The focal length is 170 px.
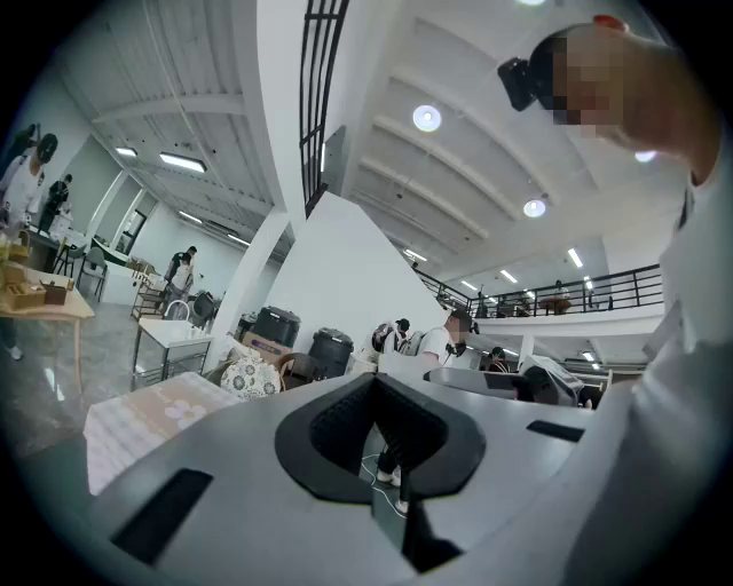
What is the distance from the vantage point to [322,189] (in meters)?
3.40

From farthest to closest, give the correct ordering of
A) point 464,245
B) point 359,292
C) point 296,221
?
1. point 464,245
2. point 359,292
3. point 296,221

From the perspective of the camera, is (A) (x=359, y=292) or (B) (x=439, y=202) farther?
(B) (x=439, y=202)

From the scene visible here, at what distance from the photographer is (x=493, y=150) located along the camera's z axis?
3.15 meters

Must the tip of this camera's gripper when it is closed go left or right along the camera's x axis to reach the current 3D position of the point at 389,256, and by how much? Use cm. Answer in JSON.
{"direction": "right", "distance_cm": 41.5}

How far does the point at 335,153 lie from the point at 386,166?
1907 millimetres

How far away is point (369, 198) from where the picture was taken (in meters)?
5.95

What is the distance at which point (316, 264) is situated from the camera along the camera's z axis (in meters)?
3.02

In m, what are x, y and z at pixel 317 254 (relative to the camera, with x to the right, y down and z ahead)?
(-0.938, -0.648, 3.053)

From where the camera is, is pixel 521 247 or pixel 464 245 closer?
pixel 521 247

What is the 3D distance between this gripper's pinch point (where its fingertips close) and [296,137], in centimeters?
218.5

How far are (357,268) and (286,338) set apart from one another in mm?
1758

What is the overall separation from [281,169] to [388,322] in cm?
288.0

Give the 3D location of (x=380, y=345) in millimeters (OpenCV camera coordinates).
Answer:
(208, 987, 3002)

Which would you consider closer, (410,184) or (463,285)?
(410,184)

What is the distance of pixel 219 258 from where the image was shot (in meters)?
4.34

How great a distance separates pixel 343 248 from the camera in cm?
320.3

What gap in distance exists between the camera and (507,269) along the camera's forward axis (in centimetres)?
564.5

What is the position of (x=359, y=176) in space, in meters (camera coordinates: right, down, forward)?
(-0.348, -3.891, 5.308)

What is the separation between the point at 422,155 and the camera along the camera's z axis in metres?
4.06

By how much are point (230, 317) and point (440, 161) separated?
19.316 feet

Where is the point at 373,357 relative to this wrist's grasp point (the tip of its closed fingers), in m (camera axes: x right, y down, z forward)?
(0.077, 1.163, 2.866)

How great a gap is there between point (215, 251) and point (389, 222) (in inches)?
250.65

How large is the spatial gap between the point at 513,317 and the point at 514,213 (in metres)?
3.43

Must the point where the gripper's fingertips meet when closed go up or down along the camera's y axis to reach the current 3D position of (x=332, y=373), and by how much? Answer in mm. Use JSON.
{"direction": "down", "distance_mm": 1053}

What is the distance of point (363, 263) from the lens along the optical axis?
128.86 inches

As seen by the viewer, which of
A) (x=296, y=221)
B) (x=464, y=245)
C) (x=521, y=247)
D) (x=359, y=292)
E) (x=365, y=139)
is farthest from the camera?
(x=464, y=245)
